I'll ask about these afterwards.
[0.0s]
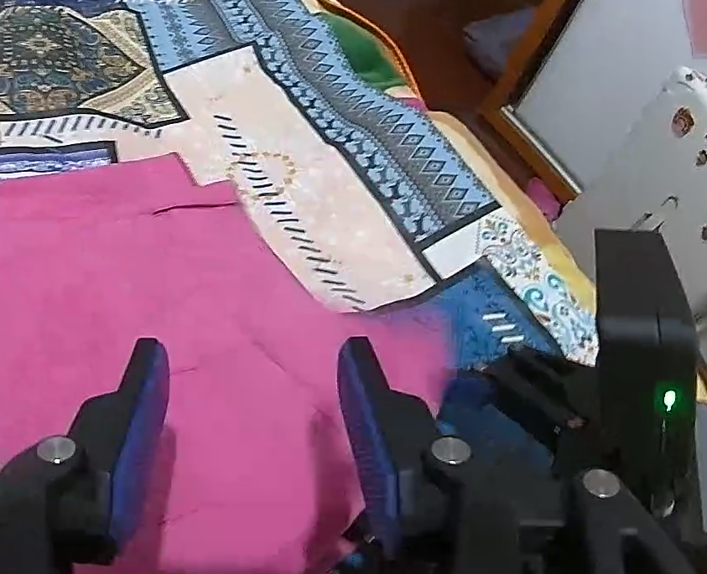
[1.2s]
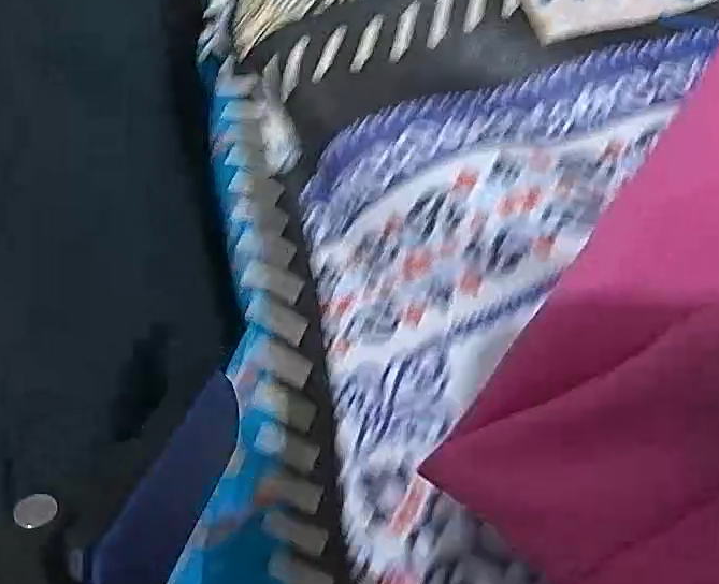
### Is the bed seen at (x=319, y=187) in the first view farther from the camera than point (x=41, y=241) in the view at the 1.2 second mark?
Yes.

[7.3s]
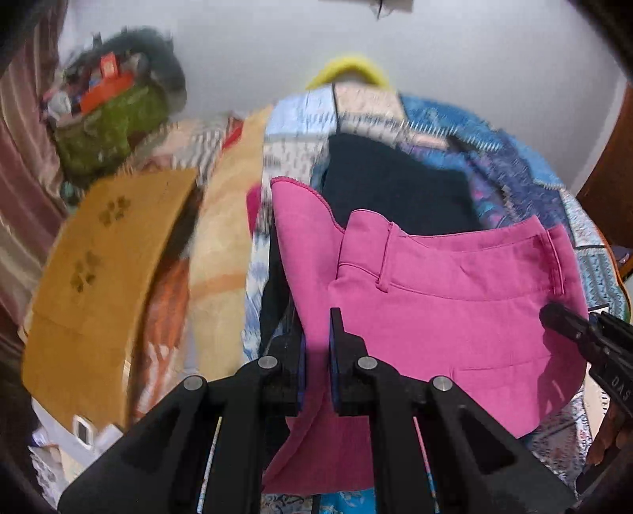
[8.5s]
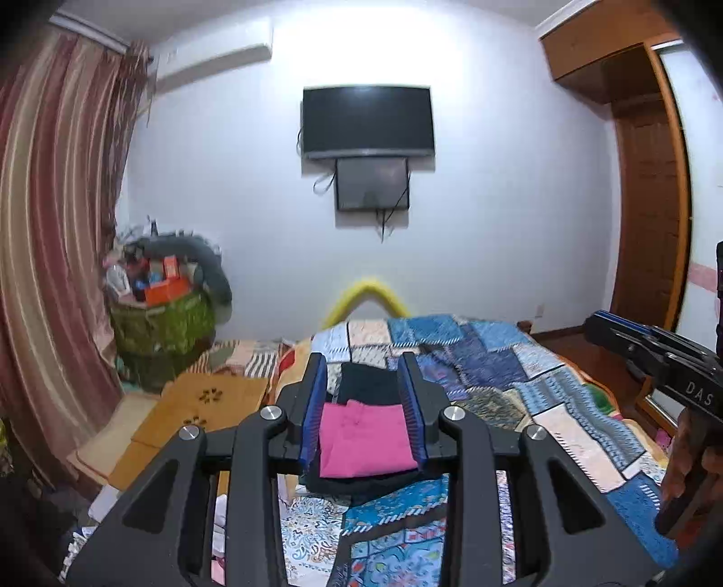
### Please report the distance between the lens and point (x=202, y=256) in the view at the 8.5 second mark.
135.9 cm.

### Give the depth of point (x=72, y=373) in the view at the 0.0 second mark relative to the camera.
17.9 cm.

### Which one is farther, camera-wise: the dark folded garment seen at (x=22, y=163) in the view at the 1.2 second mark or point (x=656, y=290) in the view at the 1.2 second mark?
The dark folded garment seen at (x=22, y=163) in the view at the 1.2 second mark.

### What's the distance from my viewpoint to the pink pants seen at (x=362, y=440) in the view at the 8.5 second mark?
45.1 cm.

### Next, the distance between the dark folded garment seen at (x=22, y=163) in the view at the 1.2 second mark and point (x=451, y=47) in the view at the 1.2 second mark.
16.1 cm.

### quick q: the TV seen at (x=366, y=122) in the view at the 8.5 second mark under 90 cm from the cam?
No.

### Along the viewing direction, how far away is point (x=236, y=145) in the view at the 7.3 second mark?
38.1 cm.

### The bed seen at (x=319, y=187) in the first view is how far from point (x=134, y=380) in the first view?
28.6 cm.

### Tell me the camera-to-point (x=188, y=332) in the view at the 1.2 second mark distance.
16.4 cm.

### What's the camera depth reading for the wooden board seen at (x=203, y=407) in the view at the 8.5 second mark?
63.2 cm.

